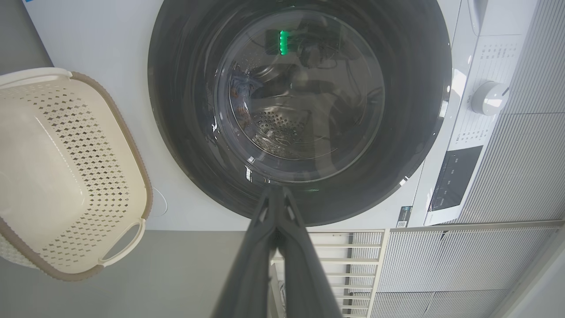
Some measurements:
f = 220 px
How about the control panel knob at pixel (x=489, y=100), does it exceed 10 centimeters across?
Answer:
no
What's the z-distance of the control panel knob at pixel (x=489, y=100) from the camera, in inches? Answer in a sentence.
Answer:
The estimated depth of the control panel knob at pixel (x=489, y=100) from the camera is 14.2 inches.
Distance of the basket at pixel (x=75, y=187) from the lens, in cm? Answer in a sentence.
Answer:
From where the picture was taken, the basket at pixel (x=75, y=187) is about 42.9 centimeters away.
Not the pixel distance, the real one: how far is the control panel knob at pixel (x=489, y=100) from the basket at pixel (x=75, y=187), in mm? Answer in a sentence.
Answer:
From the control panel knob at pixel (x=489, y=100) to the basket at pixel (x=75, y=187) it is 809 millimeters.
